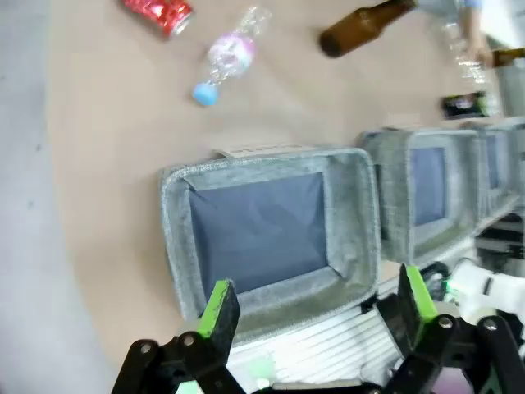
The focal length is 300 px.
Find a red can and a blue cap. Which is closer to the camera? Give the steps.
Red can: pixel (170, 14), depth: about 31.4 cm
Blue cap: pixel (205, 94), depth: about 34.7 cm
Compare the depths: 31.4 < 34.7
Answer: red can
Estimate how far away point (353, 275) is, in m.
0.46
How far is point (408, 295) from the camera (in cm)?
11.4
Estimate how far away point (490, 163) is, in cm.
68.3
